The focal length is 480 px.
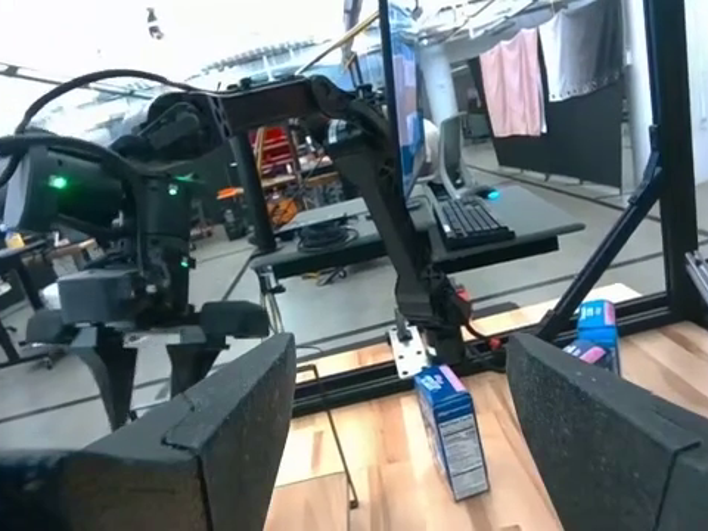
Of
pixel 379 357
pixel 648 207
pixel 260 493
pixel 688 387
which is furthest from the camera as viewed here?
pixel 379 357

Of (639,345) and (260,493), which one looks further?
(639,345)

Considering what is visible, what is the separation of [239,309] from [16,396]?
3987mm

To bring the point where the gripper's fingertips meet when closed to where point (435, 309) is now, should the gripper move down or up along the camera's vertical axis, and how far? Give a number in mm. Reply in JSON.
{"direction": "down", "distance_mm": 42}

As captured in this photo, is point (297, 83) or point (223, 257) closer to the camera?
point (297, 83)

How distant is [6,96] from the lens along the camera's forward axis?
14.747ft

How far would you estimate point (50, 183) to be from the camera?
0.339 m

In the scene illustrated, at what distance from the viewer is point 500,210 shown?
1.335 meters

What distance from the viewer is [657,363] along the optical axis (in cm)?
62.3

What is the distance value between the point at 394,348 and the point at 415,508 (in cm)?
33.3

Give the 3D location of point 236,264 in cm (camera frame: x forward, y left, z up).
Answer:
(533.7, 130.4, 0.7)

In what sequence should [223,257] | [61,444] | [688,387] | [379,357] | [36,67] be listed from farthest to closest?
1. [223,257]
2. [36,67]
3. [61,444]
4. [379,357]
5. [688,387]

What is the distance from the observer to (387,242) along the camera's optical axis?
650 millimetres

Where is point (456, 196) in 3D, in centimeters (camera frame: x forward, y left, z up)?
(152.2, -32.7, 21.8)

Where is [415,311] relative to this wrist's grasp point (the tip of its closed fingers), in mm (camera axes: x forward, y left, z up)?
(590, -78, -48)

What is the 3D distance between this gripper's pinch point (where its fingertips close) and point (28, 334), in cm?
38.2

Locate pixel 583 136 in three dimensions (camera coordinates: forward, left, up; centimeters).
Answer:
(431.9, -209.1, 117.6)

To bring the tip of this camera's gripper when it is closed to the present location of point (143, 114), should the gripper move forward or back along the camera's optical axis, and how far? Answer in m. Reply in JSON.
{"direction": "forward", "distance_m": 0.284}

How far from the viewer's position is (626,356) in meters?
0.658

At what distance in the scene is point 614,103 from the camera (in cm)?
395.2

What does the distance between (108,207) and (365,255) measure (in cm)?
78.0

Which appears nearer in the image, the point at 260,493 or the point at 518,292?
the point at 260,493

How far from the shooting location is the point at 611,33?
3.815 metres

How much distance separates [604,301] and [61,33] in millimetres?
5157

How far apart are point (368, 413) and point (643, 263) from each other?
8.861 feet

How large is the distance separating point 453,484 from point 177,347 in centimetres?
31.4

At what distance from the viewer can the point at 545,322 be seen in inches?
27.65
